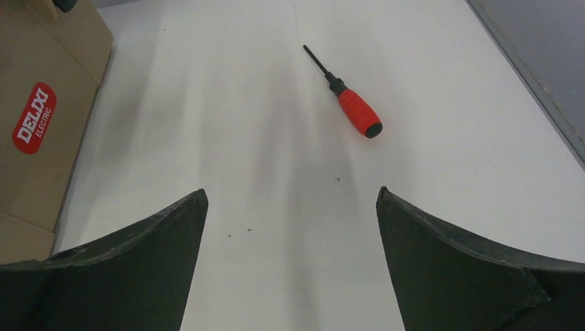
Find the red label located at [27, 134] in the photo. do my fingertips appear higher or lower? Lower.
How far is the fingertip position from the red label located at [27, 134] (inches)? 10in.
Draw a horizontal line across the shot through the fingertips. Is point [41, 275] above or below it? Below.
